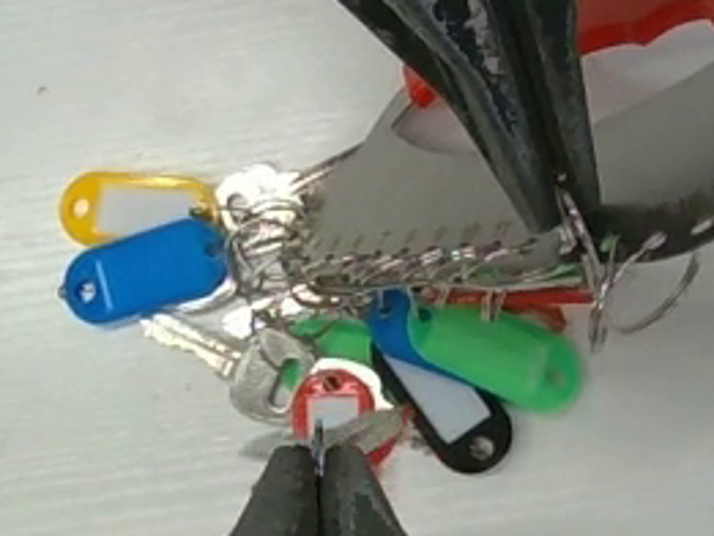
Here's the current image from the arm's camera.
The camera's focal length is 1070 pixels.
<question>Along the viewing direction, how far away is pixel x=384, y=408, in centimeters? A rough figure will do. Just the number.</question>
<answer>28</answer>
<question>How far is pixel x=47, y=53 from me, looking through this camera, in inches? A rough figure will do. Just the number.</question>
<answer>13</answer>
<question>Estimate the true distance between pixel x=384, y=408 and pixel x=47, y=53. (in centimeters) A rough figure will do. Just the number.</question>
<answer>15</answer>
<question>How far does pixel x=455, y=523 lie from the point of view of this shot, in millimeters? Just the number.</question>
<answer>280</answer>
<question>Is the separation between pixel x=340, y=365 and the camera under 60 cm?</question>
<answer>Yep.</answer>
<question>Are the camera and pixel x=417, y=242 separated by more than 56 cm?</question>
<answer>Nope.</answer>
